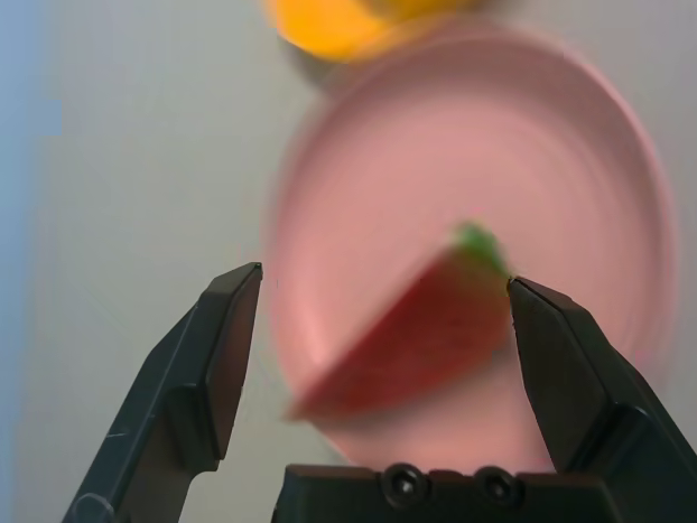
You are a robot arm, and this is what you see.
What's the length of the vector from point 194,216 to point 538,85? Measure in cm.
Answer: Around 27.9 cm.
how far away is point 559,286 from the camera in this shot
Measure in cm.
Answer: Around 15.8 cm.
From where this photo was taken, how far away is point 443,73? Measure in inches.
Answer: Around 7.2 in.
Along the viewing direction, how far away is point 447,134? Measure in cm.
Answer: Around 18.8 cm.
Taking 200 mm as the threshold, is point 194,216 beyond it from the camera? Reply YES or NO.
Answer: YES.
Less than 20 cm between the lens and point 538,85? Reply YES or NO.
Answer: YES.
